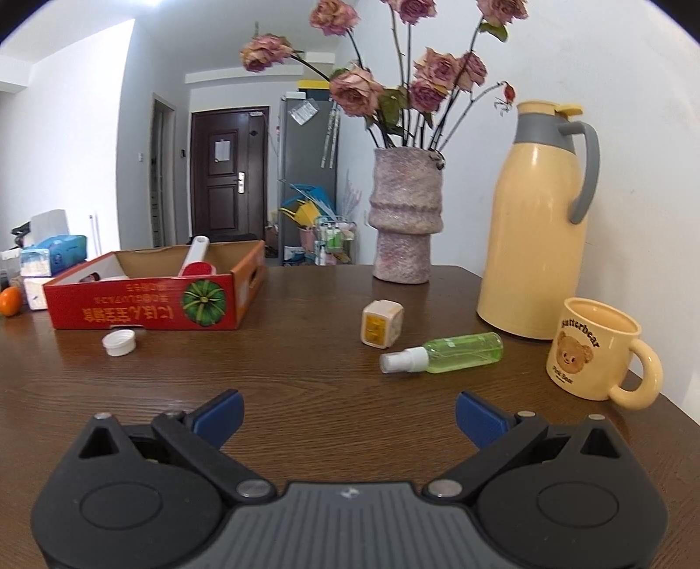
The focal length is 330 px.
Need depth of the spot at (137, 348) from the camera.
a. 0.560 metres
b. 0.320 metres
b.
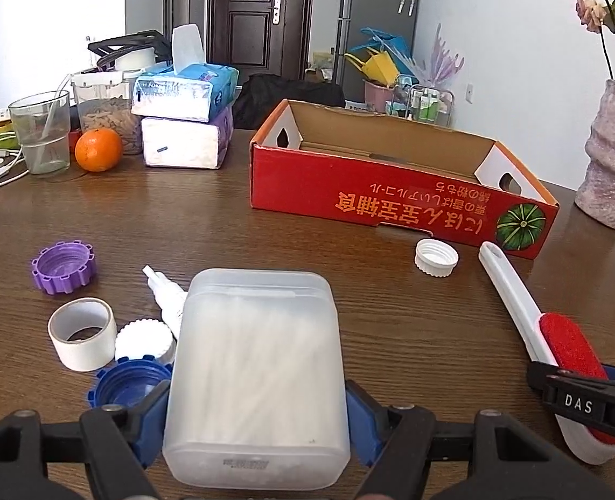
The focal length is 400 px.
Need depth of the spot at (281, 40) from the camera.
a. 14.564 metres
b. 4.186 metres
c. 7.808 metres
b.
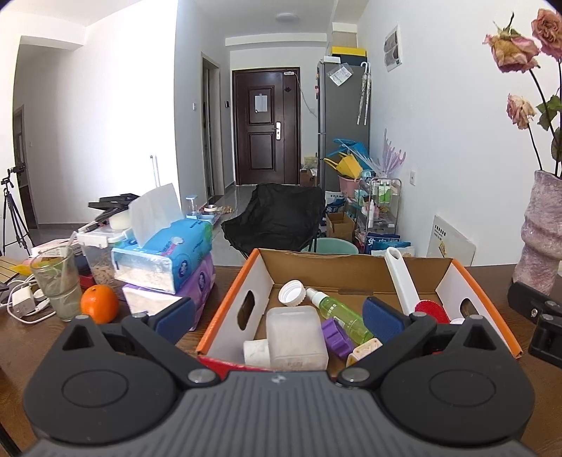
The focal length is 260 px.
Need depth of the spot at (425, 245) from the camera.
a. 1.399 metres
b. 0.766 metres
a.
